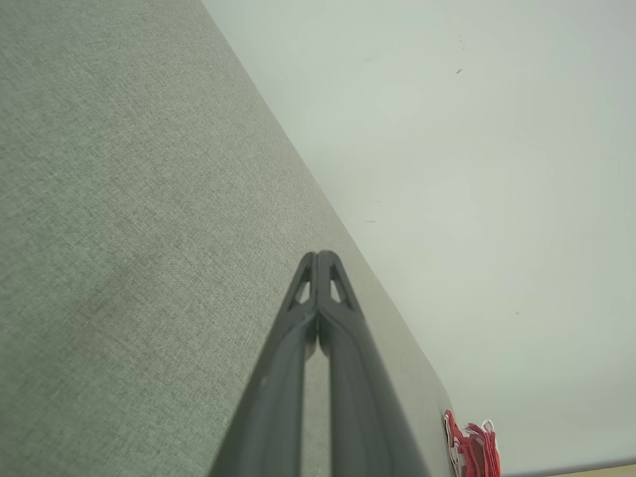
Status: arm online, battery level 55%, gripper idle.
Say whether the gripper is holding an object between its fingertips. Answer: No, the gripper isn't holding anything between its fingertips.
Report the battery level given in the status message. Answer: The battery level is 55%.
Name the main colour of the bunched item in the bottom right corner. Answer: Red with some white
How far away from the viewer does point (x=634, y=16) sit? Answer: roughly 45.2 centimeters
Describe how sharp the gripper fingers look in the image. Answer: Slightly blurry, out of focus
